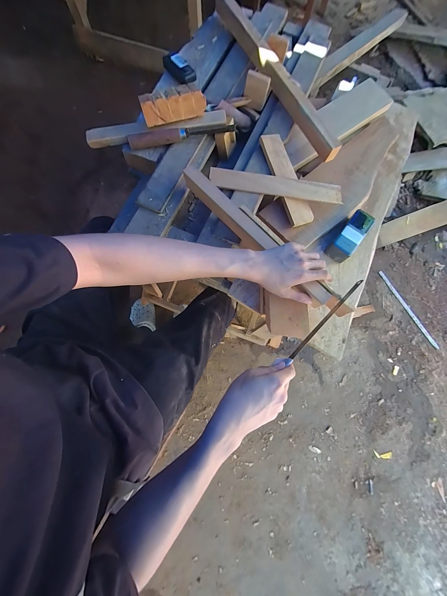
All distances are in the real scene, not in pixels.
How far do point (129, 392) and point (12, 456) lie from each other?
23.6 centimetres

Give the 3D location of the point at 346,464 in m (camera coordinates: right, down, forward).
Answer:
(0.574, 0.775, 1.051)

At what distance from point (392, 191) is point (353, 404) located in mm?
961

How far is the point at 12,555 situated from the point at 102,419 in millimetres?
236

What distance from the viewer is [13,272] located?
23.6 centimetres

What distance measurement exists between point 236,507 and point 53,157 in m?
2.156

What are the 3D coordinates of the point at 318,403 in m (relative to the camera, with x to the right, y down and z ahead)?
(0.460, 0.514, 1.098)

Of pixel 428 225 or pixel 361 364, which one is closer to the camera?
pixel 361 364

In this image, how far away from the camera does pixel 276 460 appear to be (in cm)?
103.8

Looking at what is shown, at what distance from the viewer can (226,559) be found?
3.101 feet

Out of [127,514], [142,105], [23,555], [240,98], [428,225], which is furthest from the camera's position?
[428,225]

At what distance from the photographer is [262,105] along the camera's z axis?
0.632m

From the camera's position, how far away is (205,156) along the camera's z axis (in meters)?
0.588

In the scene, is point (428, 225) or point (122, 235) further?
point (428, 225)

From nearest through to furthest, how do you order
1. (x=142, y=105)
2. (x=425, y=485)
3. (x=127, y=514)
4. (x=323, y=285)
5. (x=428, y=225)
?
(x=127, y=514)
(x=323, y=285)
(x=142, y=105)
(x=425, y=485)
(x=428, y=225)

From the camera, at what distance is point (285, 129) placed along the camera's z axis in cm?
60.3

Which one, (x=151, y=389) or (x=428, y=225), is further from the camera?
(x=428, y=225)

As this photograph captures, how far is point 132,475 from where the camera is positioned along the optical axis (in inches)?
15.95

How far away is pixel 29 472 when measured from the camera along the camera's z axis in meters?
0.217

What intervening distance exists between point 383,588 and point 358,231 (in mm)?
1472

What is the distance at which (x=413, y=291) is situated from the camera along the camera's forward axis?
1.254 meters

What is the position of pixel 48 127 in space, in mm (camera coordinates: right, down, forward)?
(-1056, -1026, 1367)

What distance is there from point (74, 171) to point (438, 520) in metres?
2.605
